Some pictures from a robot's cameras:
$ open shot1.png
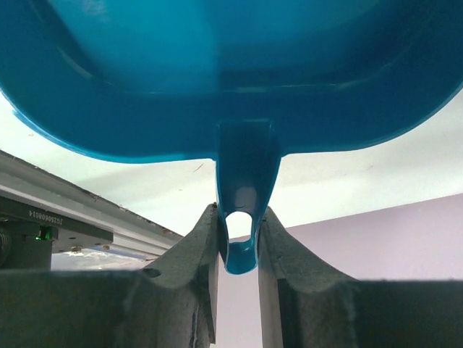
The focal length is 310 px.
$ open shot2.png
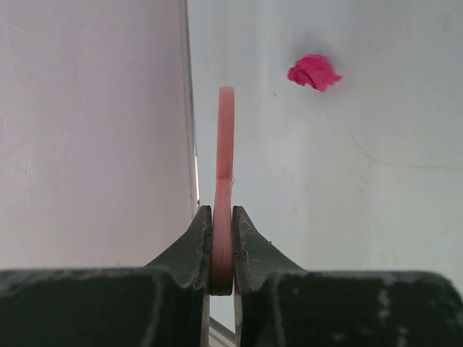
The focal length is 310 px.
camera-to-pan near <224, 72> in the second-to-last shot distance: 10.3 cm
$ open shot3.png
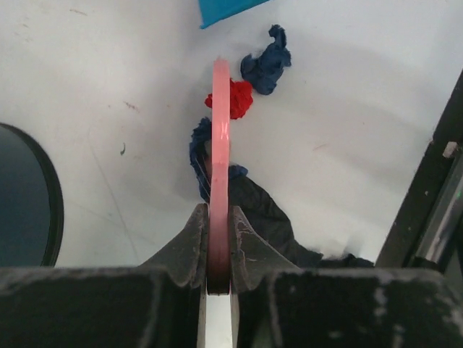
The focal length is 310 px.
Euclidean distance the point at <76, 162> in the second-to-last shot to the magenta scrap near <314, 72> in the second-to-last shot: 32.0 cm
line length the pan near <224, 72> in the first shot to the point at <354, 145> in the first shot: 4.8 cm
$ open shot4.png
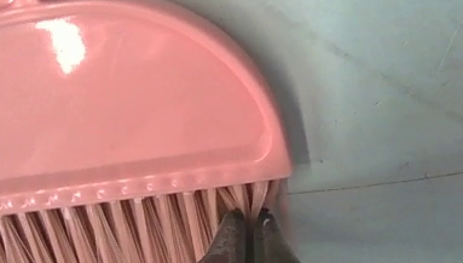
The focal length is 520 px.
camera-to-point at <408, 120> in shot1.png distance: 9.2 cm
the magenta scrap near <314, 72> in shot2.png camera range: 28.3 cm
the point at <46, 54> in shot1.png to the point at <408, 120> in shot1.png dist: 10.3 cm
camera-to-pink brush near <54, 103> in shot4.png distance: 13.7 cm
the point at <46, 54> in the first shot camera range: 8.2 cm
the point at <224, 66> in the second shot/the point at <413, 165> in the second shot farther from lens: the point at <224, 66> in the second shot
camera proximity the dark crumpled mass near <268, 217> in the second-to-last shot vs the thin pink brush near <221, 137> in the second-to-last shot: the thin pink brush
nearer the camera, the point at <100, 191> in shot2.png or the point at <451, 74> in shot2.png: the point at <451, 74> in shot2.png
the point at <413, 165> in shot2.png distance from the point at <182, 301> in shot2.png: 27.4 cm
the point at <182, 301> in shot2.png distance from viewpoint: 4.1 cm
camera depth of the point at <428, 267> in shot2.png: 27.0 cm
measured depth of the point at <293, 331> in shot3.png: 3.1 cm
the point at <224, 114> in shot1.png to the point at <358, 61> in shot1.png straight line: 4.9 cm
